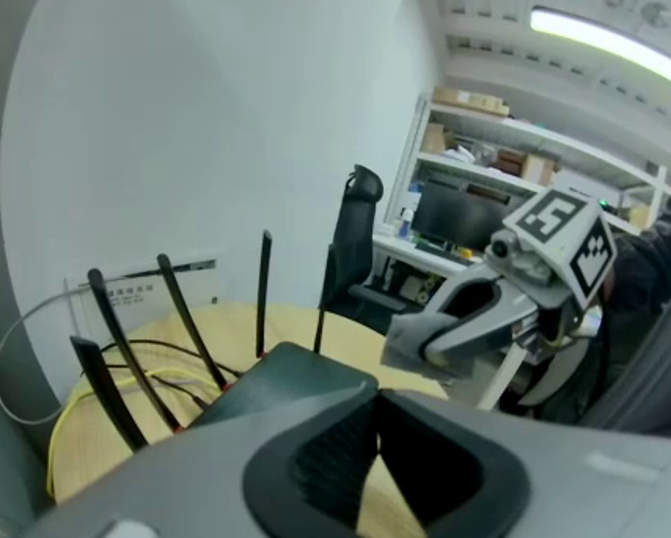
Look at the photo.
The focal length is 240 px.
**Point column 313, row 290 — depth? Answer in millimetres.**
about 965 millimetres

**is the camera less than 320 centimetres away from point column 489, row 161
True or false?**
true

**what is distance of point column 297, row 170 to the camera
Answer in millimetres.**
about 665 millimetres

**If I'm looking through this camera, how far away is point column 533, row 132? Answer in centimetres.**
about 114.9 centimetres

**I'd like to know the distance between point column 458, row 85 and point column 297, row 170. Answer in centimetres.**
about 202.7 centimetres

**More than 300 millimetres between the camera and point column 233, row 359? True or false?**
true

